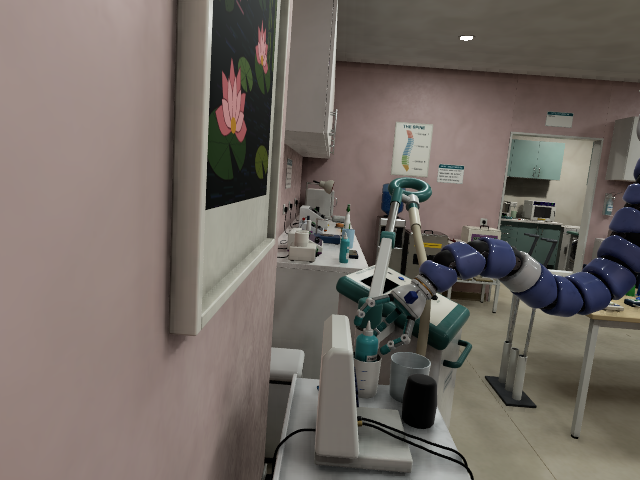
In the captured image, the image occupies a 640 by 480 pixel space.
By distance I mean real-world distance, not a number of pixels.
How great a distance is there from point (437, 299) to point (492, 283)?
366.9 centimetres

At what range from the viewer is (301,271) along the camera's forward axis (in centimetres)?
237.0

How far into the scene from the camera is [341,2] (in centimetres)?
337.7

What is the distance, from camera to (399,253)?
5.01 metres

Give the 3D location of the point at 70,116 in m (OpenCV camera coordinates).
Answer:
(-0.152, -0.075, 0.262)

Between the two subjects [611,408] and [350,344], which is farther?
[611,408]

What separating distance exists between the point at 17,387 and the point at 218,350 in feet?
1.56

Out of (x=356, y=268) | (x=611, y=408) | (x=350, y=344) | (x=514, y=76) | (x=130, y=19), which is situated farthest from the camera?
(x=514, y=76)

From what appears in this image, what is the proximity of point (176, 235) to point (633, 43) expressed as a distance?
4752mm

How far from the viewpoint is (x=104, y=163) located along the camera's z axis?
0.30m

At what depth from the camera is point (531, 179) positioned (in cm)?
802.5

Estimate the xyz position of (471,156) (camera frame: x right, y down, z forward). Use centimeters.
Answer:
(182.9, -100.8, 517.0)

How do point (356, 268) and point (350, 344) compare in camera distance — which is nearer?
point (350, 344)

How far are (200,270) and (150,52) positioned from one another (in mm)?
211

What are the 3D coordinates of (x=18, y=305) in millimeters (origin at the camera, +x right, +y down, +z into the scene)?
(-162, 35, 230)

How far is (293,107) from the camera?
2.25 m

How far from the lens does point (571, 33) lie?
3654 mm

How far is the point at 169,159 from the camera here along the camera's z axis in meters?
0.42

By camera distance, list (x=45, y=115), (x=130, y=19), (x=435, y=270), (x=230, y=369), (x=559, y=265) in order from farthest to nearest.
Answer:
(x=559, y=265) > (x=435, y=270) > (x=230, y=369) > (x=130, y=19) > (x=45, y=115)

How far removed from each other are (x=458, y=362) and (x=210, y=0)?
123.9 cm

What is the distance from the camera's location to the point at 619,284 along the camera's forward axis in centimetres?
106.4

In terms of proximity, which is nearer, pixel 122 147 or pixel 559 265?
pixel 122 147

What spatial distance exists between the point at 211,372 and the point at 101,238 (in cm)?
41.1
